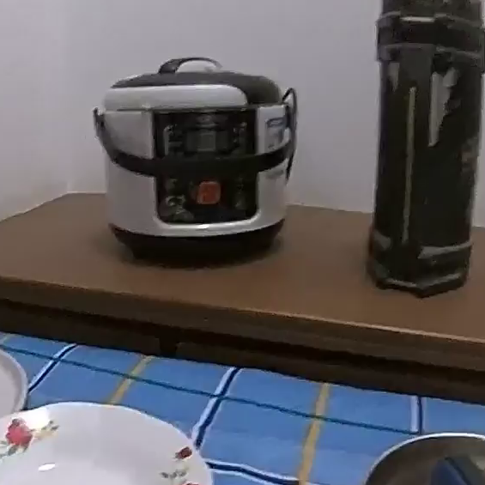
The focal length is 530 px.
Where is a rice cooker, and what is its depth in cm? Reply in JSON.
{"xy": [197, 140], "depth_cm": 51.4}
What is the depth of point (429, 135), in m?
0.44
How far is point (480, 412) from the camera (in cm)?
39.2
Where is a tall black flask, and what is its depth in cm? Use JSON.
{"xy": [430, 31], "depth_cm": 39.7}
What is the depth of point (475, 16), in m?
0.40
